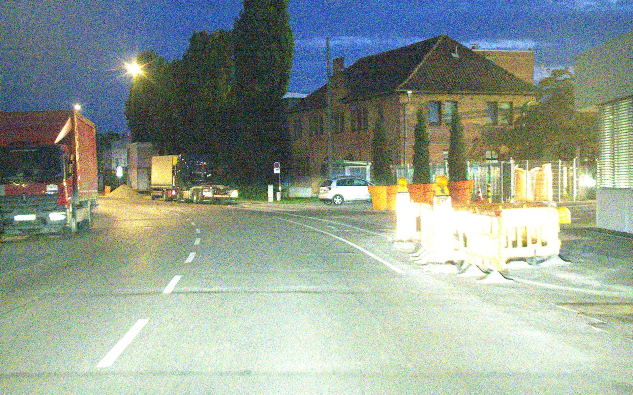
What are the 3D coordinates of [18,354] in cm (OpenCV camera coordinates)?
(-264, 142, 1008)

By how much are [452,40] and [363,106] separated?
24.9 ft

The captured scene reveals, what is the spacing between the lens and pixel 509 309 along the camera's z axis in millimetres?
13593

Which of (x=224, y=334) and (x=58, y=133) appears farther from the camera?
(x=58, y=133)

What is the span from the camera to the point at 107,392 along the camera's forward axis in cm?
815

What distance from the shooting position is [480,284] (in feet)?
55.3

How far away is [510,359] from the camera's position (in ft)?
31.8

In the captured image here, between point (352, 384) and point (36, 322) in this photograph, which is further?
point (36, 322)

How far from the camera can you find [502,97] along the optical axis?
72052 mm

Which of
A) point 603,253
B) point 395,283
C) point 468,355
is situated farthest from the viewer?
point 603,253

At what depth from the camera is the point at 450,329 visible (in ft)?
38.2

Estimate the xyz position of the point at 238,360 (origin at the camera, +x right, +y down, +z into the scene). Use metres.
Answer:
(-0.64, 1.42, 9.60)

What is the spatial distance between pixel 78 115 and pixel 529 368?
78.9ft

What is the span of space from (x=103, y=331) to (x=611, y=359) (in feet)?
16.3

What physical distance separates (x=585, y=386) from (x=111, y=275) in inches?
444

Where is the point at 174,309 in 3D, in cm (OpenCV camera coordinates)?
(-164, 135, 1320)

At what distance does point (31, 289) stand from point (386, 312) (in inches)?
236

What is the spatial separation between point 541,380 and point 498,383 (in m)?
0.40

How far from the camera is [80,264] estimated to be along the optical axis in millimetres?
21334

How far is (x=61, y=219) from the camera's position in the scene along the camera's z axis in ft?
99.2

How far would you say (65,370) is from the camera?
9224mm

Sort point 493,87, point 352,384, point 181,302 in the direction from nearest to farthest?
1. point 352,384
2. point 181,302
3. point 493,87
